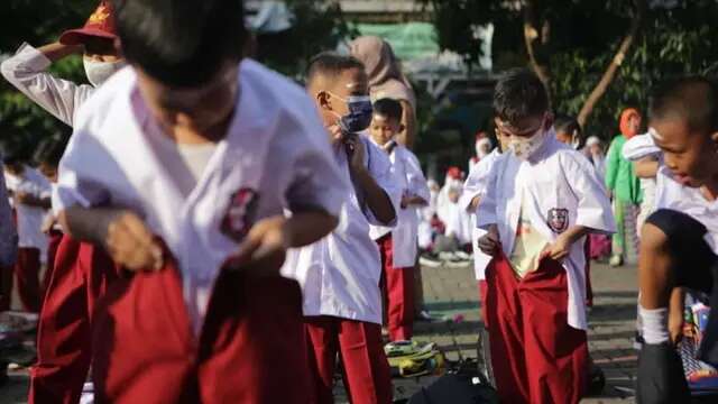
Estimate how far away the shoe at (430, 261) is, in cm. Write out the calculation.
Edge pixels: (418, 259), (443, 263)
Real size across the line of sight ~ 38.3 cm
Size in pixels = sqrt((443 - 418)**2 + (263 - 259)**2) = 25 px
Focal length ~ 1230 px
Distance = focal length * real size / size in pixels = 1230 * 38.3 / 25 = 1884.4 cm
